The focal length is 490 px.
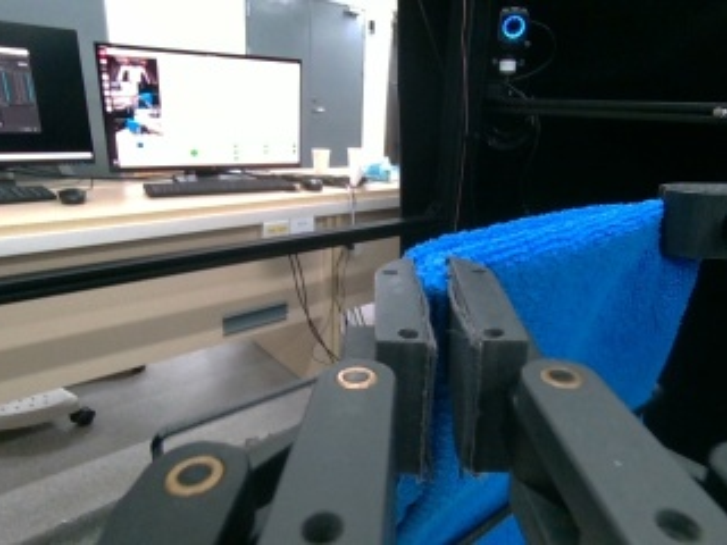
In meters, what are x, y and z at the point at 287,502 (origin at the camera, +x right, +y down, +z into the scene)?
(-0.008, 0.023, 0.050)

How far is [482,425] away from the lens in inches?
3.10

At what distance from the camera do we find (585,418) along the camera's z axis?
6.1cm

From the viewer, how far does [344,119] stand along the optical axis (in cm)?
501.5

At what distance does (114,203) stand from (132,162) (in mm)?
274

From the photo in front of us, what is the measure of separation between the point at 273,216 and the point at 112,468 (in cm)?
85.2

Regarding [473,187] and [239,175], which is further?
[239,175]

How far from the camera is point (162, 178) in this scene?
1.61 m

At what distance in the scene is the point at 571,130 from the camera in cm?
126.1

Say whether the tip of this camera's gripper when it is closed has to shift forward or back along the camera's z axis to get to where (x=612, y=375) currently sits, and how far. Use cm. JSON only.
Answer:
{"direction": "forward", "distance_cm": 7.8}

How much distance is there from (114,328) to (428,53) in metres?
1.06

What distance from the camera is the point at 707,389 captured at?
106.5 centimetres

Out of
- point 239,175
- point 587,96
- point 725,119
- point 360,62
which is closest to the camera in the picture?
point 725,119

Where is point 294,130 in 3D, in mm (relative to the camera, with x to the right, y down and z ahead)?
(-242, -500, 1747)

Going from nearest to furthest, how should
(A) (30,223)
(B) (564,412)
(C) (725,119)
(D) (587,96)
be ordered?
1. (B) (564,412)
2. (C) (725,119)
3. (A) (30,223)
4. (D) (587,96)

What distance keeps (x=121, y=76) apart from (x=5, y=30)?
0.27 m

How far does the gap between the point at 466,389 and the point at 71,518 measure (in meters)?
1.51

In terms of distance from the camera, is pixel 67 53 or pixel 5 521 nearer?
pixel 5 521

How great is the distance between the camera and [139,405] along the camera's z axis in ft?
5.60

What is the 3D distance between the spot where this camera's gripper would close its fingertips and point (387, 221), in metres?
1.21

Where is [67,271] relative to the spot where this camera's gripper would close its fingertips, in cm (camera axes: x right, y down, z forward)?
(-52.4, -1.0, 75.1)

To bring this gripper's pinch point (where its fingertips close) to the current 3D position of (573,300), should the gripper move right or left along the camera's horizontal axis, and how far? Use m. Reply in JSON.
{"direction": "right", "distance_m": 0.056}

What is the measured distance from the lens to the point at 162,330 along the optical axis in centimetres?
135.3

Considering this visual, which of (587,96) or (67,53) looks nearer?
(587,96)

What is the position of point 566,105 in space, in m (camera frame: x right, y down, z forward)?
(0.501, -0.411, 1.192)

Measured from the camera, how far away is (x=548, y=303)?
149 mm

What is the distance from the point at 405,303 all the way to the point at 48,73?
1.63 metres
